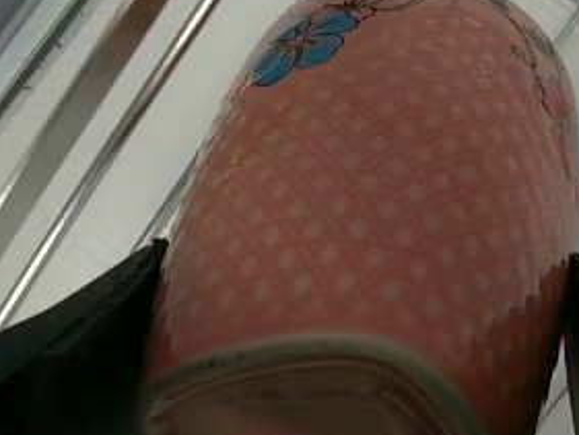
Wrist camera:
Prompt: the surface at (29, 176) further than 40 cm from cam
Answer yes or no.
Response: No.

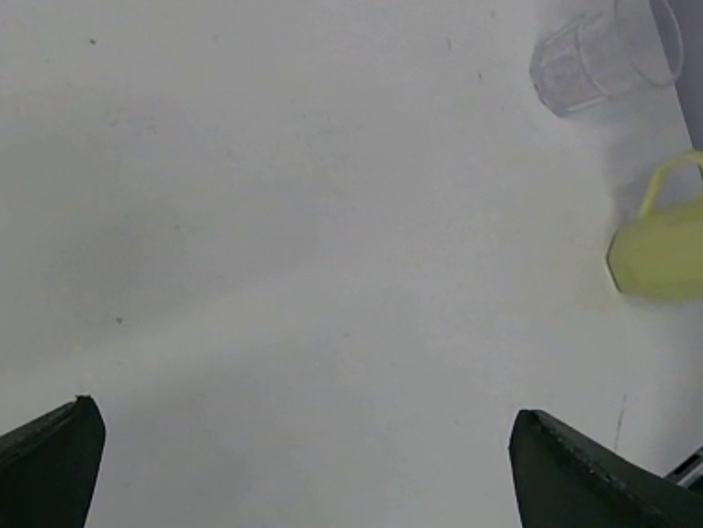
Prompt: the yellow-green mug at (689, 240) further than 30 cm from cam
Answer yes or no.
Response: Yes.

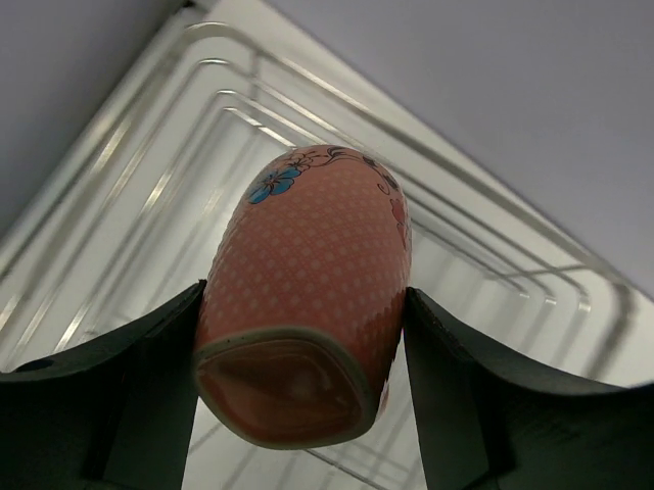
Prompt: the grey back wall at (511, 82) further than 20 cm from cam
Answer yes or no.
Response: Yes.

